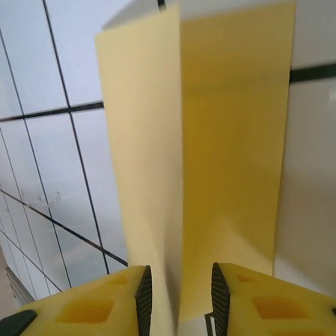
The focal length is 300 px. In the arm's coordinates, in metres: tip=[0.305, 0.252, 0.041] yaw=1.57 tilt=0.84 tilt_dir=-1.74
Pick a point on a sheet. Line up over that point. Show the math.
Sheet: pixel (233, 152)
Going straight down, the gripper lands at: (225, 251)
Offset right in the picture: about 0.000 m
Offset up in the picture: about 0.037 m
Picture right, in the arm's axes = (cos(yaw), sin(yaw)) = (cos(1.57), sin(1.57)) = (0.001, 1.000)
Picture up, in the arm's axes = (-sin(yaw), cos(yaw)) = (-1.000, 0.001)
Move = offset right * picture right + offset up * picture up = 0.000 * (0.001, 1.000) + 0.037 * (-1.000, 0.001) = (-0.037, 0.000) m
New position = tip + move = (0.305, 0.252) + (-0.037, 0.000) = (0.268, 0.252) m
Length of the move = sqrt((-0.037)^2 + 0.000^2) = 0.037 m
Lined up before the move (within 0.02 m)? 0.037 >= 0.02, so no
